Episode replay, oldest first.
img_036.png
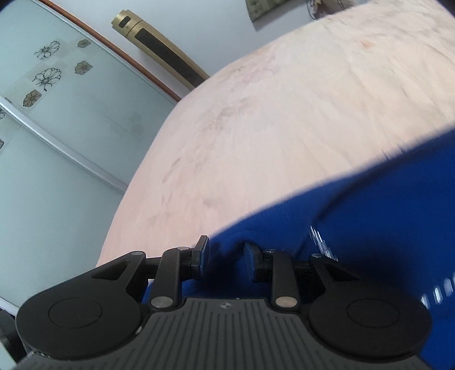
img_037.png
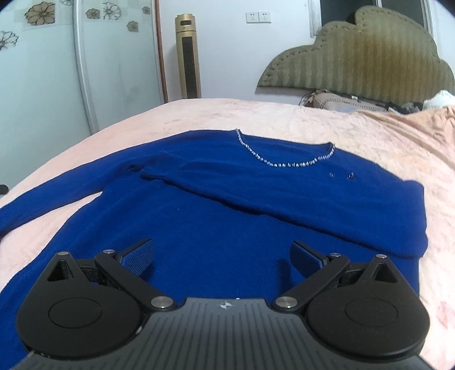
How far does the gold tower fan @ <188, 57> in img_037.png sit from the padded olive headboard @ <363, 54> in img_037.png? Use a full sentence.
The gold tower fan @ <188, 57> in img_037.png lies at a distance from the padded olive headboard @ <363, 54> in img_037.png of about 120.9 centimetres.
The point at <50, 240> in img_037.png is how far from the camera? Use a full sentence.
The point at <50, 240> in img_037.png is at a depth of 19.8 centimetres.
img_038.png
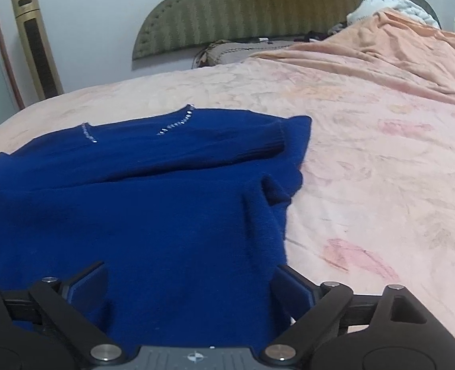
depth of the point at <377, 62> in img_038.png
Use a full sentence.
The camera sees the point at <377, 62> in img_038.png at a depth of 55.9 centimetres.
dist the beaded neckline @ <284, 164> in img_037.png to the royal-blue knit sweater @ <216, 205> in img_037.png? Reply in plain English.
Straight-line distance, the beaded neckline @ <284, 164> in img_037.png to the royal-blue knit sweater @ <216, 205> in img_037.png: 13.5 centimetres.
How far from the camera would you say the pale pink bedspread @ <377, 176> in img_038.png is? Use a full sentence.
Looking through the camera, the pale pink bedspread @ <377, 176> in img_038.png is about 26.0 centimetres away.
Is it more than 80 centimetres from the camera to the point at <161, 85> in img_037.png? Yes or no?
Yes.
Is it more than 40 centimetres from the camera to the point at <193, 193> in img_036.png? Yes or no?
No.
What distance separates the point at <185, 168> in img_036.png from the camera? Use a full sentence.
The estimated depth of the point at <185, 168> in img_036.png from the camera is 33.1 centimetres.
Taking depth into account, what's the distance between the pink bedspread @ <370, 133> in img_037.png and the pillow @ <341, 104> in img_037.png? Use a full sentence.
The straight-line distance between the pink bedspread @ <370, 133> in img_037.png and the pillow @ <341, 104> in img_037.png is 57.8 centimetres.
